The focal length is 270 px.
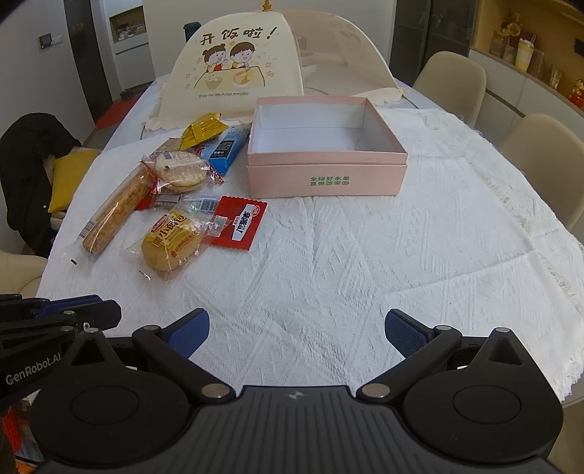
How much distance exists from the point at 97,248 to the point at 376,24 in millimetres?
2266

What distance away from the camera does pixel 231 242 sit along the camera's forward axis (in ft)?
0.99

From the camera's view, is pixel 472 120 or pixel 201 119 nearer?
pixel 201 119

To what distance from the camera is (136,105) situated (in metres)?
0.67

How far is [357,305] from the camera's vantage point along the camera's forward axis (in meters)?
0.26

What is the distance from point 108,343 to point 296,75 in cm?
53.5

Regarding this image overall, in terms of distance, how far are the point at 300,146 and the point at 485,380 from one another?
1.418 ft

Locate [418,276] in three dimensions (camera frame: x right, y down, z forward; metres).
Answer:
(0.134, 0.032, 0.275)

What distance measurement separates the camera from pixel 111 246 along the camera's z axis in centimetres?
30.2

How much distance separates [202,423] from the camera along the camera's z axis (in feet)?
0.14

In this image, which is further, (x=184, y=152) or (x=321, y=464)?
(x=184, y=152)

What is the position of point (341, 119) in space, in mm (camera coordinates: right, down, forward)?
(83, -235, 458)

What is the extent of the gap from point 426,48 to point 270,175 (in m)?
1.82

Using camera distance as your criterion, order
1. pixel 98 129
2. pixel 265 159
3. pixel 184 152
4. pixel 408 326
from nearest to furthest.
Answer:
1. pixel 408 326
2. pixel 265 159
3. pixel 184 152
4. pixel 98 129

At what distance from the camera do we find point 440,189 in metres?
0.37

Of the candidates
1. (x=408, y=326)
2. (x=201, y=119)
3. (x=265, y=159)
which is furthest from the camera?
(x=201, y=119)

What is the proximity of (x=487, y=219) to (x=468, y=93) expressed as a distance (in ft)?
3.83

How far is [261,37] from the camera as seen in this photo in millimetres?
445

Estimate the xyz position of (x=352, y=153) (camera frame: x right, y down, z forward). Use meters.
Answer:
(0.067, -0.111, 0.305)

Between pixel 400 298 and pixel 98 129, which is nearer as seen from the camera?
pixel 400 298

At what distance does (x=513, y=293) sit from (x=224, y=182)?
0.42 meters

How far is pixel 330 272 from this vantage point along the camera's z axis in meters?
0.28

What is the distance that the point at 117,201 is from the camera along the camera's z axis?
30.3 cm
